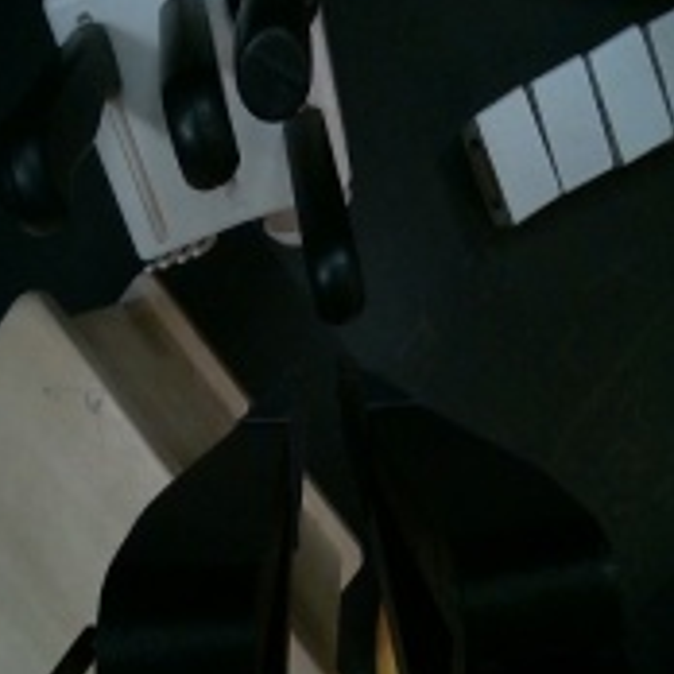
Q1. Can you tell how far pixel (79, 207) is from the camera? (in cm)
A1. 29.2 cm.

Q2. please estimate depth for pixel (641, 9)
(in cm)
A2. 26.9 cm.

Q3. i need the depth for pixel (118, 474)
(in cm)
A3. 18.6 cm.

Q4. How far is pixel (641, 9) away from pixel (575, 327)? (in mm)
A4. 110 mm.

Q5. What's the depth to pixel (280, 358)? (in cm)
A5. 29.3 cm.

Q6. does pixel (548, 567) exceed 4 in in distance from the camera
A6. No.

